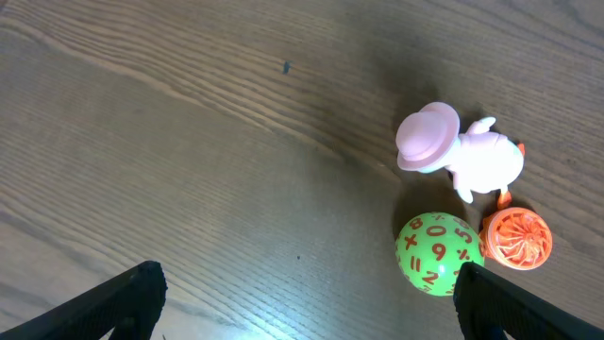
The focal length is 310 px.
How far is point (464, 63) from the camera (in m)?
0.317
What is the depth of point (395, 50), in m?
0.325
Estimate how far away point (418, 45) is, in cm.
32.5
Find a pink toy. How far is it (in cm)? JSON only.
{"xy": [481, 157], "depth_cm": 25.8}
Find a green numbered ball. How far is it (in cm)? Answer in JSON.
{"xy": [437, 241], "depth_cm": 22.5}
